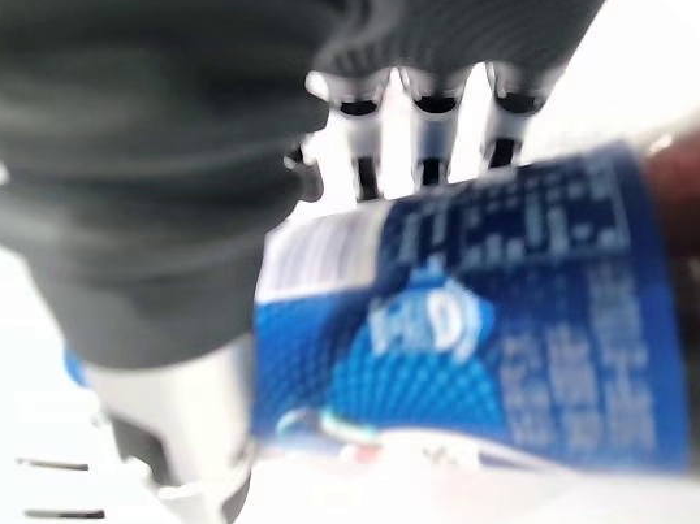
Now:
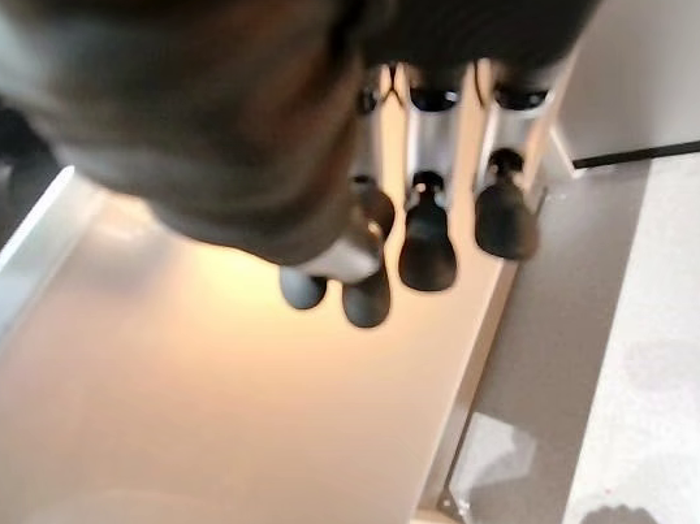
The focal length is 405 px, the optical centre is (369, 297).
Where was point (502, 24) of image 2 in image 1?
on the gripper
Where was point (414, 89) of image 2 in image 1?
on the gripper
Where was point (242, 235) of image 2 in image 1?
on the gripper
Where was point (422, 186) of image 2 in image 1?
moved
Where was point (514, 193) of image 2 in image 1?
moved
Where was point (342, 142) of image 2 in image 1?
on the gripper
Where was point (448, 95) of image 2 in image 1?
on the gripper
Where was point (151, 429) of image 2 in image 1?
out of view
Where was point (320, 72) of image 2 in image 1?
on the gripper
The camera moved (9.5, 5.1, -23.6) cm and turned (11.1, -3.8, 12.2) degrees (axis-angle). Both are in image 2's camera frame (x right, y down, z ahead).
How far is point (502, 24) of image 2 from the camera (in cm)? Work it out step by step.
Same point in image 1: it moves with the camera, so can't triangulate
Estimated depth ≈ 6.5 cm
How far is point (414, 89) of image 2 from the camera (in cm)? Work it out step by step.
Same point in image 1: it moves with the camera, so can't triangulate
Estimated depth ≈ 10.8 cm
